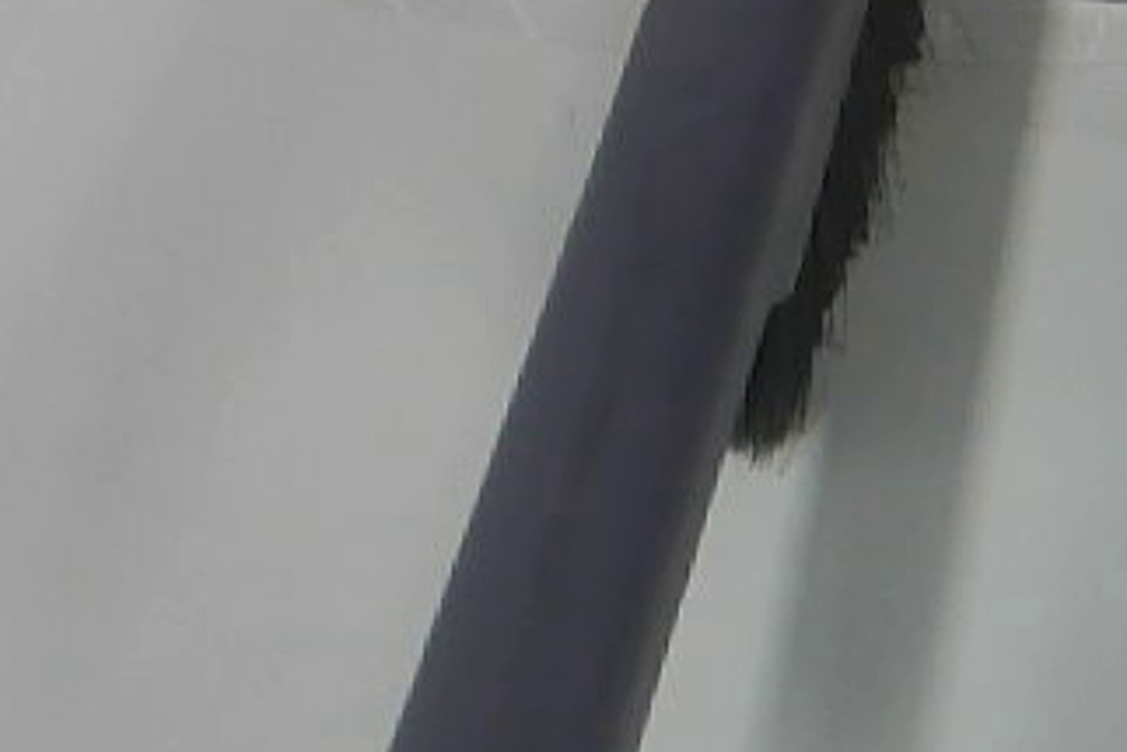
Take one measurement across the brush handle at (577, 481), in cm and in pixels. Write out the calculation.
Physical size ≈ 2.8 cm
Opposite edges: (494, 455), (701, 521)
Size in the image = √((701 - 494)² + (521 - 455)²) = 217 px
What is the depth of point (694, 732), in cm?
33.7
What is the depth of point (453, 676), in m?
0.213
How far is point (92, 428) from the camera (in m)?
0.352
